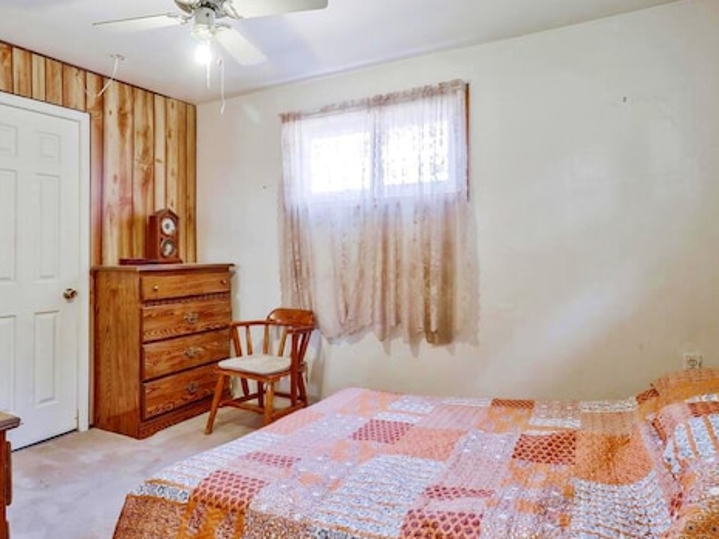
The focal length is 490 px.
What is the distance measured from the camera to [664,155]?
8.42ft

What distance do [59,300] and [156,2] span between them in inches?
77.8

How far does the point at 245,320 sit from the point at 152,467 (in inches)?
54.0

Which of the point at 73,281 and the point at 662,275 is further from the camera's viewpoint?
the point at 73,281

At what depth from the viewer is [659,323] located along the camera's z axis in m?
2.60

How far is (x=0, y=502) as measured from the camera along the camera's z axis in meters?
1.15

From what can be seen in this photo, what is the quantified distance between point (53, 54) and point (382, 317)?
106 inches

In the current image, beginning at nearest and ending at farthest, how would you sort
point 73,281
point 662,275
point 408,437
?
point 408,437
point 662,275
point 73,281

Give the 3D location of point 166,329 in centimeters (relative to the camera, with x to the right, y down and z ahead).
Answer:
(-130, 40, 331)

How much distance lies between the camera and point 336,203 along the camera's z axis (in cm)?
341

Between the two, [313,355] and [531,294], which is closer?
[531,294]

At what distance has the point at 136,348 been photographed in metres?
3.15

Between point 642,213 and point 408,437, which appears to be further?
point 642,213

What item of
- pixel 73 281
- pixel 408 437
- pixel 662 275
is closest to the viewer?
pixel 408 437

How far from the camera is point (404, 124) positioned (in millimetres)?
3165

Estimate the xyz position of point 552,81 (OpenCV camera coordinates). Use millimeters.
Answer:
(1115, -1089, 2817)

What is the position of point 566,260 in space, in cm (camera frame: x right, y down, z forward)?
(118, -5, 280)

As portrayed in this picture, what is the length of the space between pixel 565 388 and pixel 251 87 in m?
3.03

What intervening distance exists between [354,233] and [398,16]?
1353mm

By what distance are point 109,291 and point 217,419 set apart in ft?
3.77

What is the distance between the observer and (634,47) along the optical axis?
2626 mm

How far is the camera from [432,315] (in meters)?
3.07

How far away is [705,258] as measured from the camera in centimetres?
250
